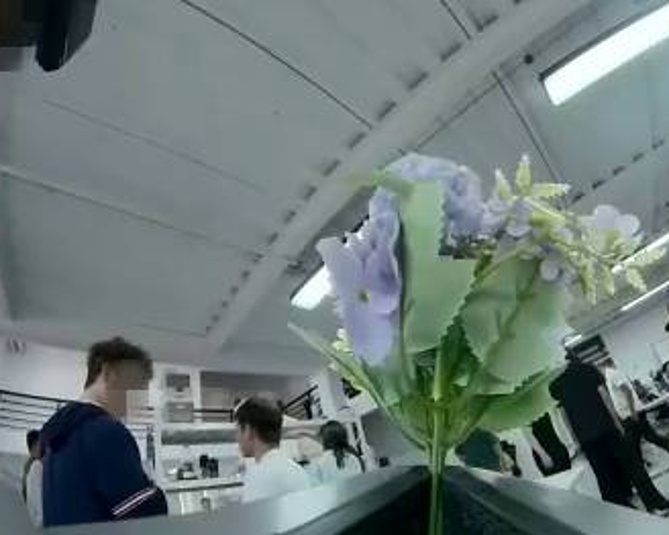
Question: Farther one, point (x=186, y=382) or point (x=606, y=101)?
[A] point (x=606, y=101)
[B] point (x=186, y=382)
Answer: [B] point (x=186, y=382)

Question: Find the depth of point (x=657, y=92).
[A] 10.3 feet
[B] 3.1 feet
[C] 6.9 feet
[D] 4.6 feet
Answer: [D] 4.6 feet

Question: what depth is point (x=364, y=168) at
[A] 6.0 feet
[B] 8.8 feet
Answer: [A] 6.0 feet

